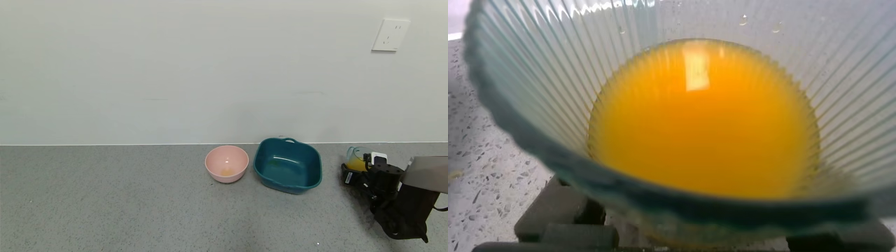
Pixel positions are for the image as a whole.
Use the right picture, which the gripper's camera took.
Q1. What distance is the spot at (507,230) from the camera at? In centimeters, please. Just the number.
A1. 11.8

Q2. Estimate depth: the spot at (462,118). In centimeters, please. Just the number.
A2. 15.9

Q3. What distance separates the spot at (510,239) from the spot at (488,182)? In centimeters, please. Just the number.
A3. 3.9

Q4. Can you tell if the spot at (510,239) is more than 27cm away from the camera? Reply YES or NO.
A4. NO

Q5. Quick sanity check: the spot at (521,161) more than 6cm out from the camera? Reply YES or NO.
A5. YES

Q6. How far does the spot at (471,167) lie from the point of view of this shot? In centimeters, please. Just the number.
A6. 13.8

Q7. I need to know: is the spot at (488,182) over 20cm from the camera? Reply YES or NO.
A7. NO

